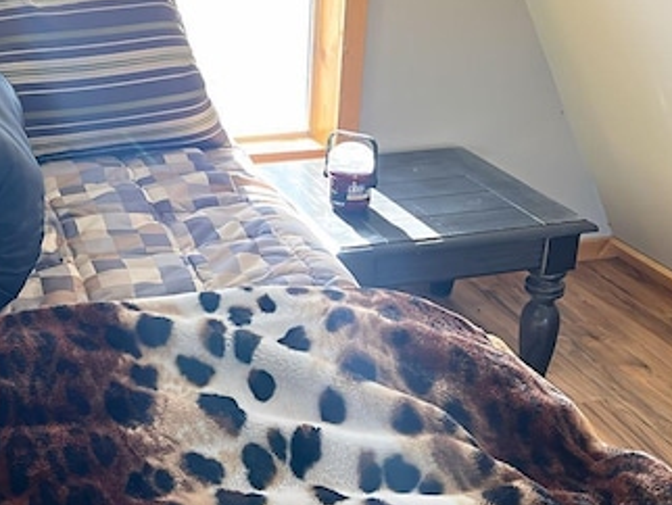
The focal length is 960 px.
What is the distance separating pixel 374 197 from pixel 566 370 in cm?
71

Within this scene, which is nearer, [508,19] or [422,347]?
[422,347]

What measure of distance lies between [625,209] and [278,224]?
5.43 ft

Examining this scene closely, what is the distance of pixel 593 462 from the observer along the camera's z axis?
101 centimetres

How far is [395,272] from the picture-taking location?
6.74ft

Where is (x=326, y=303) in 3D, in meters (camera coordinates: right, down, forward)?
(-0.01, 0.06, 1.21)

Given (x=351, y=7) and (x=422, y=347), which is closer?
(x=422, y=347)

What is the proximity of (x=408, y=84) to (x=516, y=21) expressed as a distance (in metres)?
0.36

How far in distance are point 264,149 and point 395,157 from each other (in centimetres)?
39

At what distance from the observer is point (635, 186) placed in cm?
287

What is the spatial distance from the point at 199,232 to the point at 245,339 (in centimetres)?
56

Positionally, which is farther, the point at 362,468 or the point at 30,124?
the point at 30,124

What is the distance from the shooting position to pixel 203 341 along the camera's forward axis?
3.73 feet

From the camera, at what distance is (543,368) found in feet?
7.52

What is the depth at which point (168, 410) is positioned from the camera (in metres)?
1.04

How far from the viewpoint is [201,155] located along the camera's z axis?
6.54 feet

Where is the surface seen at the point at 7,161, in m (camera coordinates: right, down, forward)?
(-0.43, -0.12, 1.23)

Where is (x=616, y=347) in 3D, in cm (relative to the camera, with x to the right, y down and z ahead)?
(74, 25, 269)

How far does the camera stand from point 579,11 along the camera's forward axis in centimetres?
254

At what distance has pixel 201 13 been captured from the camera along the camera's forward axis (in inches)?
104

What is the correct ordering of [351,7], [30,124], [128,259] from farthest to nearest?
[351,7] → [30,124] → [128,259]

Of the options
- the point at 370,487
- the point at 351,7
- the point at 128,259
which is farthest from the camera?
the point at 351,7

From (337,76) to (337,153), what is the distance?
511 millimetres
